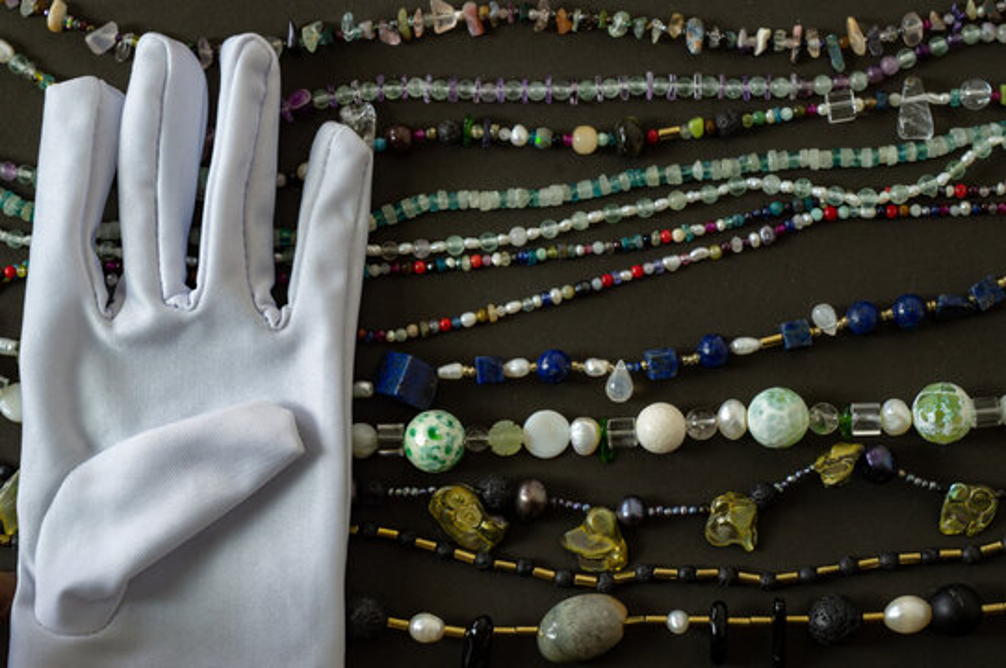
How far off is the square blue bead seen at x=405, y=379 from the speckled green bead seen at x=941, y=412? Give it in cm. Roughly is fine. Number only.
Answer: 15
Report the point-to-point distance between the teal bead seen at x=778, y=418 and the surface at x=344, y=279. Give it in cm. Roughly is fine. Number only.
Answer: 12
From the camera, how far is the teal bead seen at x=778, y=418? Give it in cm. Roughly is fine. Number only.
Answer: 46
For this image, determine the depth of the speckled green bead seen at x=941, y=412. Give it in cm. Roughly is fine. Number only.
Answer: 46
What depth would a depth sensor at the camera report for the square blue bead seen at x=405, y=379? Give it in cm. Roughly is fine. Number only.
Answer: 46
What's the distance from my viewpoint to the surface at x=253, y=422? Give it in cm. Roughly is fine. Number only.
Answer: 44
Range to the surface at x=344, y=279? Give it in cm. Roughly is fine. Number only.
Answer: 46
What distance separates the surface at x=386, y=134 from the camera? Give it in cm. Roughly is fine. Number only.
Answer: 48
